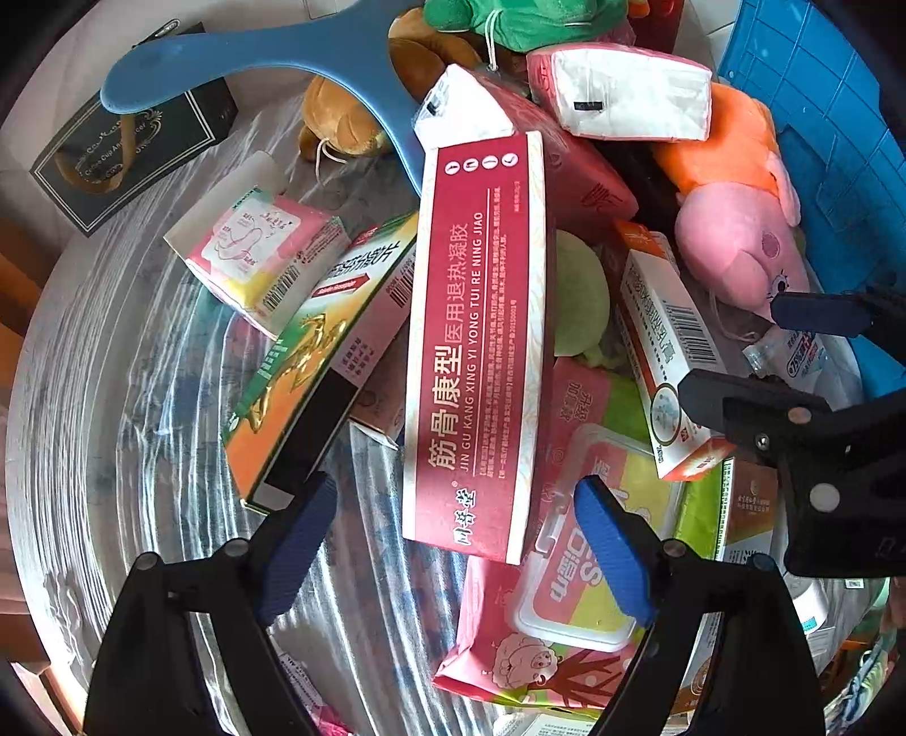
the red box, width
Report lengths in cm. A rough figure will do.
Just about 4 centimeters.
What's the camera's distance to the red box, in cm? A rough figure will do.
The red box sits about 10 centimeters away.
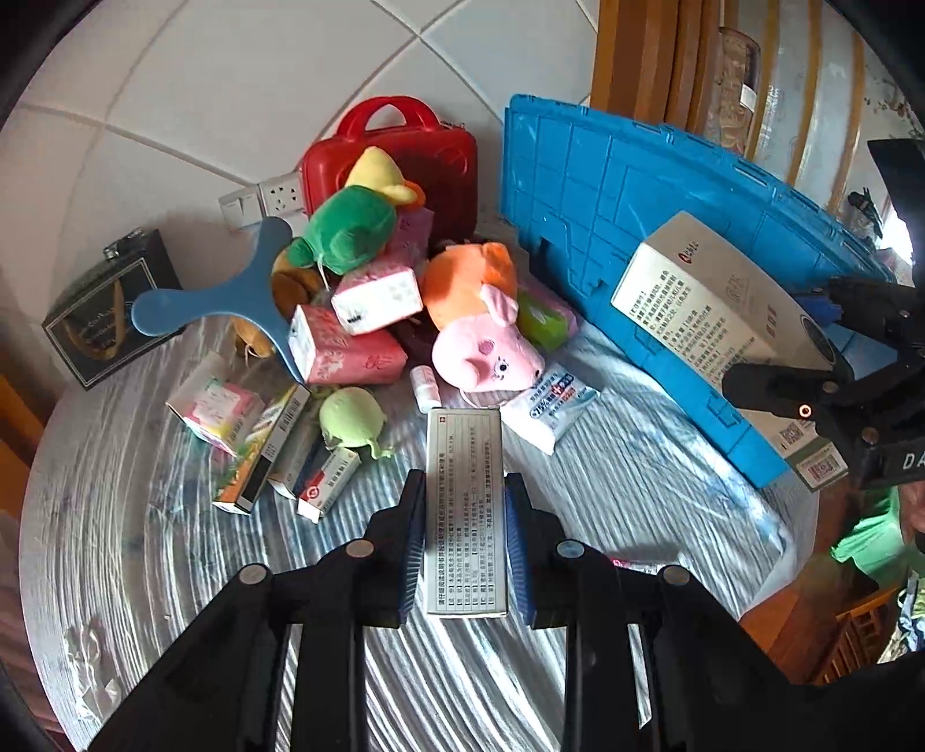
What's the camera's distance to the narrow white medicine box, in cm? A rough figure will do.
The narrow white medicine box sits about 11 centimeters away.
